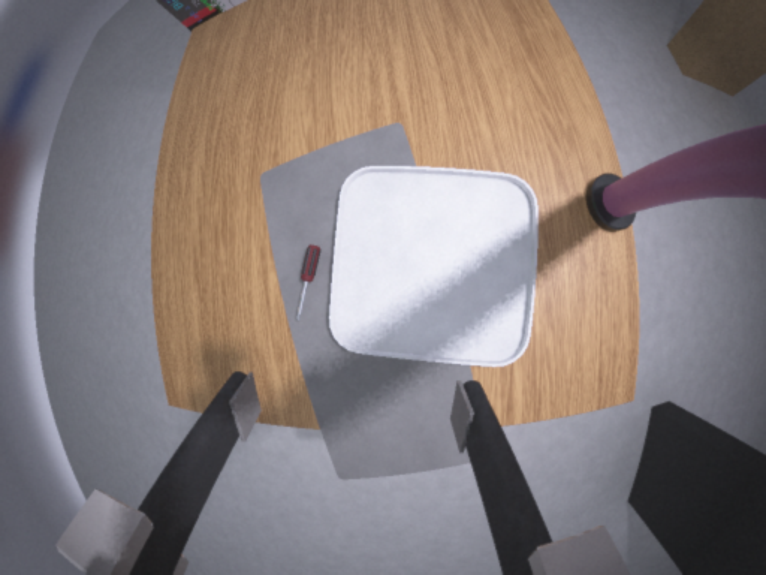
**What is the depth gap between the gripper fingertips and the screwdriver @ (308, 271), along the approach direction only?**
Approximately 12 in.

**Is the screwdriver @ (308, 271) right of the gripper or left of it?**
I'm going with left.

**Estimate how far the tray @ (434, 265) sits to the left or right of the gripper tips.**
Best guess: 3 in right.

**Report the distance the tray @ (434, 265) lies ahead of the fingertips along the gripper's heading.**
Estimated 12 in.

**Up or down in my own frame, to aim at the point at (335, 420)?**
That's a move down.

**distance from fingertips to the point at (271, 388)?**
16 in from the fingertips.

